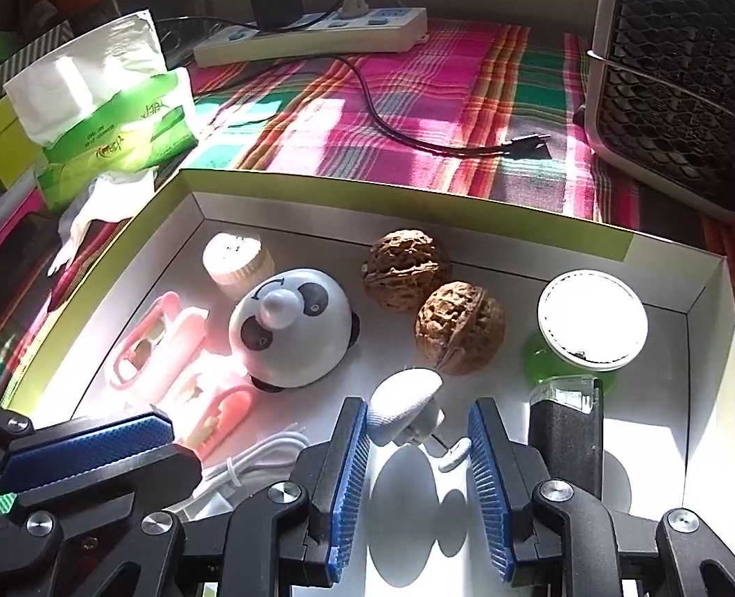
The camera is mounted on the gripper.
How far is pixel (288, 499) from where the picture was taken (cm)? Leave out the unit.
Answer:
7.8
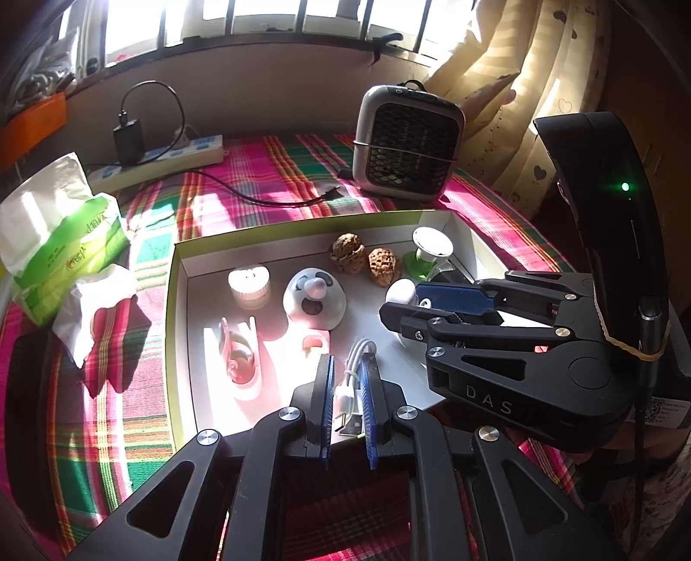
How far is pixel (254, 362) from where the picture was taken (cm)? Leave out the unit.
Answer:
13.1
